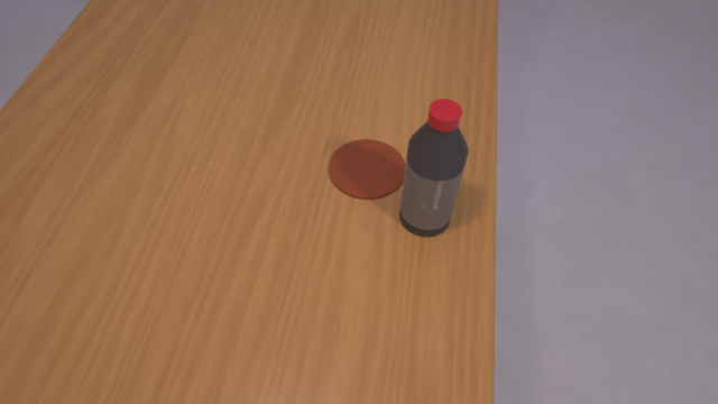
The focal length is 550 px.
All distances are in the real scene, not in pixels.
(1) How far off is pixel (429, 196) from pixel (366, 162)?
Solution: Around 5 inches.
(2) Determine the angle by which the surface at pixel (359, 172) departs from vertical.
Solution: Around 90°.
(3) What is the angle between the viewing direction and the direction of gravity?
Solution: Around 38°.
